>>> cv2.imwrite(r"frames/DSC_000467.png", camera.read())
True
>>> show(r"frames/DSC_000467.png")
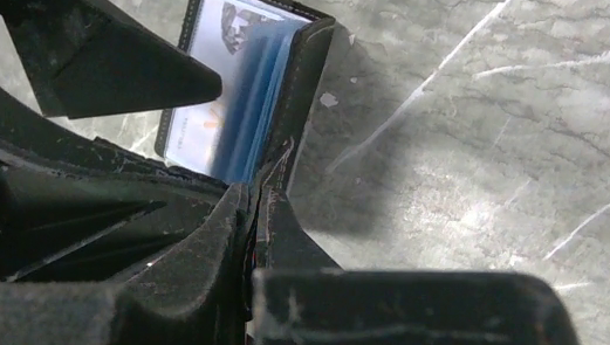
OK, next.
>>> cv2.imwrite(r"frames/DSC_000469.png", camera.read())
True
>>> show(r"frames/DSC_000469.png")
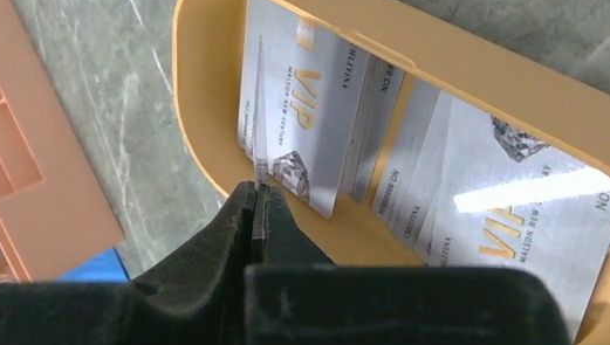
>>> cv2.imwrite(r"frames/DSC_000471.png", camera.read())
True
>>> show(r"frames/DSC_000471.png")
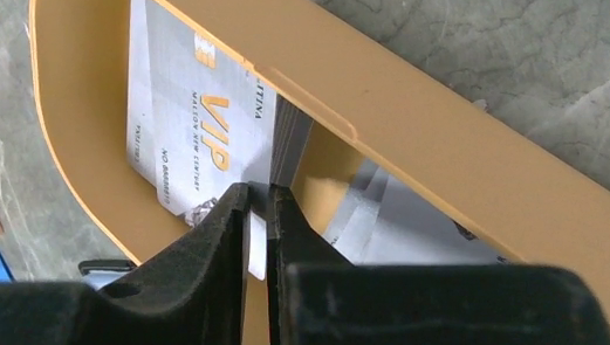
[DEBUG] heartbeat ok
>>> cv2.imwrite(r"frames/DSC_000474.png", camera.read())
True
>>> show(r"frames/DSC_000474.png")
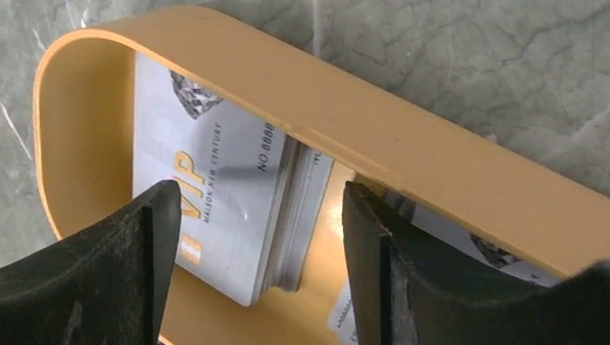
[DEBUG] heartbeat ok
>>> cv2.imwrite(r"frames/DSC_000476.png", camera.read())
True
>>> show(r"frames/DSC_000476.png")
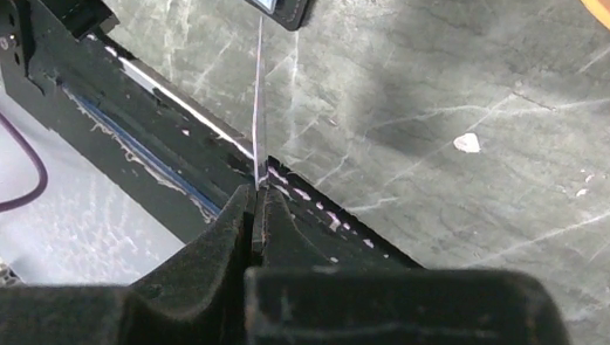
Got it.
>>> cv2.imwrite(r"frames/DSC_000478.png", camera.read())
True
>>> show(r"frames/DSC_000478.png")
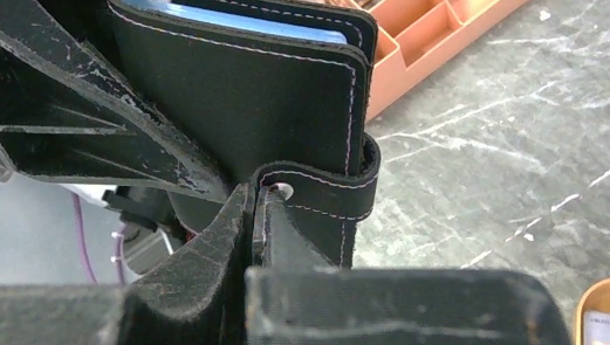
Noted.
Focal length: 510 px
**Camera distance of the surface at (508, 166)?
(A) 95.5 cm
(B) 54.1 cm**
(B)

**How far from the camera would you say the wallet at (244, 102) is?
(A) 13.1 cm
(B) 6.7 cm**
(A)

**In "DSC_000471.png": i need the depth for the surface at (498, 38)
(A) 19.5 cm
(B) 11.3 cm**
(B)

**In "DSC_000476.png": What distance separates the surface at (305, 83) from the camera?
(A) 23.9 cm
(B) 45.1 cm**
(A)

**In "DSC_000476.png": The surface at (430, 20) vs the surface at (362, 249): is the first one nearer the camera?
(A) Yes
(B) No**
(A)

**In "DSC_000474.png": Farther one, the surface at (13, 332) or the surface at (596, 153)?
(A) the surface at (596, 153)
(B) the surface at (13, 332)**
(A)

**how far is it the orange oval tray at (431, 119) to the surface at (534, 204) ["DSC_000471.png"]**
2.5 cm

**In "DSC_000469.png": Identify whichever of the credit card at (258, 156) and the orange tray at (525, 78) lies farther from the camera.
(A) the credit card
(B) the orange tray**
(A)

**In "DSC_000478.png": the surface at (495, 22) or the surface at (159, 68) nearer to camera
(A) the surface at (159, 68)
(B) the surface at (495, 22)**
(A)

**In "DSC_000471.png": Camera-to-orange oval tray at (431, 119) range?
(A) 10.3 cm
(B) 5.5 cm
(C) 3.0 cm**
(A)

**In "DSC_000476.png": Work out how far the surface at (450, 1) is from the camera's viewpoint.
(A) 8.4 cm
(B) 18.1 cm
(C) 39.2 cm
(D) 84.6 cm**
(B)

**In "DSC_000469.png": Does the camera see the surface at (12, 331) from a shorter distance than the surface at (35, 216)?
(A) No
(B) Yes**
(B)

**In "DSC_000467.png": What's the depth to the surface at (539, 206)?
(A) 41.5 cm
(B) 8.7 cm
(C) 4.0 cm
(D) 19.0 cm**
(D)

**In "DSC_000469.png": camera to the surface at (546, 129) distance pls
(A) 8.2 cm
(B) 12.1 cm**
(B)

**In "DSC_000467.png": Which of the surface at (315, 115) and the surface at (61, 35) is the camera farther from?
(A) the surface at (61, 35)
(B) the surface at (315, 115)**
(B)

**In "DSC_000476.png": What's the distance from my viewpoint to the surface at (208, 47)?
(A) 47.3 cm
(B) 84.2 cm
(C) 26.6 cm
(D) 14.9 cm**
(C)

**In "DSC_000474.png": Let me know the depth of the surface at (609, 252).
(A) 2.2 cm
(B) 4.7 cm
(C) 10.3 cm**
(C)

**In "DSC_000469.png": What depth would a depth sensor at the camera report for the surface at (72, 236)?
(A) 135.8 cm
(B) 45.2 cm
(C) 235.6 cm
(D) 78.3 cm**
(B)

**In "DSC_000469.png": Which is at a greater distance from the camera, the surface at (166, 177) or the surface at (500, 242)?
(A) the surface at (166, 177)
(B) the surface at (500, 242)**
(A)

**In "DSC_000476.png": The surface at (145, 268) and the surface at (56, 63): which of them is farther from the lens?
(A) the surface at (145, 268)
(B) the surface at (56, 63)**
(A)

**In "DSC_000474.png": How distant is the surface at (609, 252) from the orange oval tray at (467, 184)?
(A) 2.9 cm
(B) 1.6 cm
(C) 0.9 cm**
(A)

